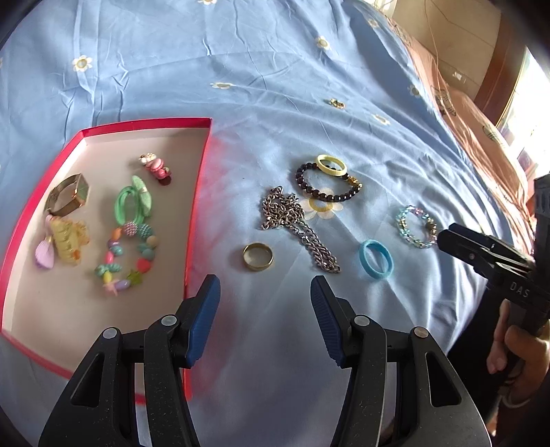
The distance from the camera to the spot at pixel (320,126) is 10.6 inches.
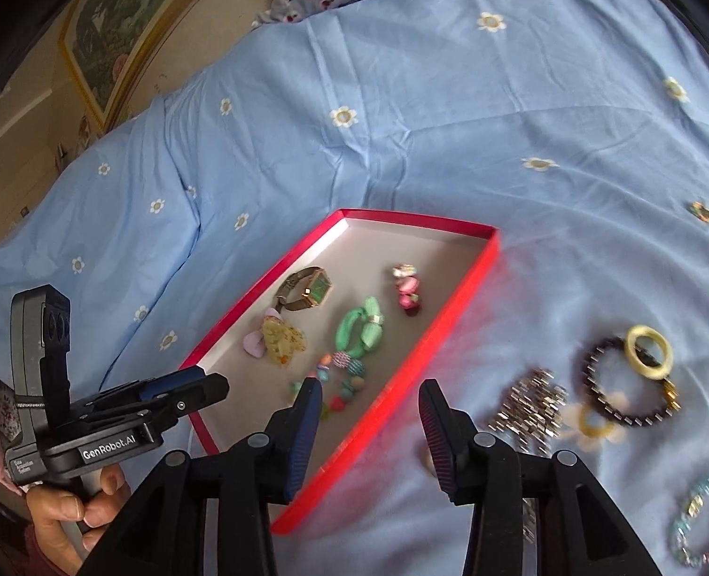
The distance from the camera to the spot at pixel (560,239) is 7.7 inches.
